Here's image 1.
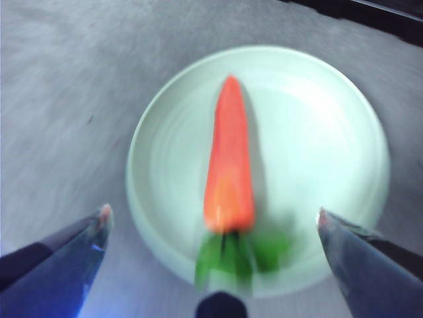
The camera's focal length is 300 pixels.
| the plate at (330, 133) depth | 241 millimeters |
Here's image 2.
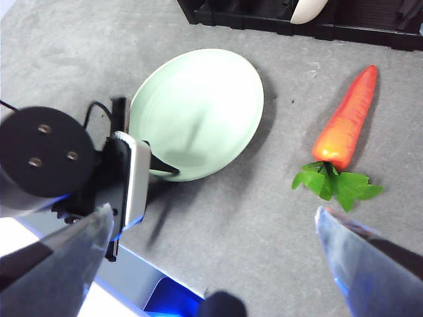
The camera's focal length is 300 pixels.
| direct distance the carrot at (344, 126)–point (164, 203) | 231 millimeters |
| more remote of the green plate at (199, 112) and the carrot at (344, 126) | the green plate |
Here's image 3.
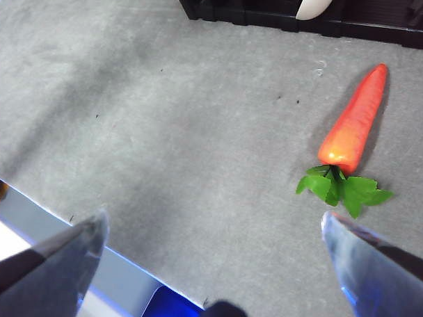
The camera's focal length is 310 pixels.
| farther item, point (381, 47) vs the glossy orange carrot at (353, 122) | point (381, 47) |
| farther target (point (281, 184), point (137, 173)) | point (137, 173) |
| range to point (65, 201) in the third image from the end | 283 millimeters |
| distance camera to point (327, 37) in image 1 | 274 millimeters |
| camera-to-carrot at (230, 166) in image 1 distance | 219 millimeters |
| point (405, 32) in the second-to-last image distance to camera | 339 millimeters |
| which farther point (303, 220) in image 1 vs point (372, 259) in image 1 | point (303, 220) in image 1 |
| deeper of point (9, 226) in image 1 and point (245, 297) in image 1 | point (9, 226) in image 1 |
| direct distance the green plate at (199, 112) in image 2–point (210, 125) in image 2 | 31 millimeters |
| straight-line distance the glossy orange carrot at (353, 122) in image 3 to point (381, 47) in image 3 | 123 millimeters |
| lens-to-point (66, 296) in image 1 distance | 90 millimeters |
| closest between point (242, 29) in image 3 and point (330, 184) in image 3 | point (330, 184) in image 3 |
